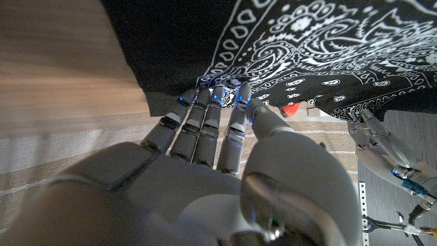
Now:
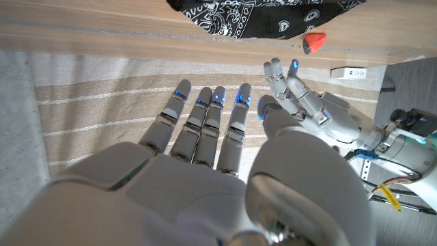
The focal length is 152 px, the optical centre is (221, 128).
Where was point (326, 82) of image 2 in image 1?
[306, 120]
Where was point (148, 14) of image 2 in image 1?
[110, 114]
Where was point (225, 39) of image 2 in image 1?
hidden
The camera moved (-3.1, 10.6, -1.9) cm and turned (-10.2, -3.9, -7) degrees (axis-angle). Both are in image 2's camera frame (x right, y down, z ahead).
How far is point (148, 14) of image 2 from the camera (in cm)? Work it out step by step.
Same point in image 1: (110, 114)
Lens distortion: small, but non-square pixels can throw off triangulation
Depth ~ 28.3 cm
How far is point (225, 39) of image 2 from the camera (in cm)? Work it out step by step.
Same point in image 1: hidden, so can't triangulate
Depth ~ 40.4 cm
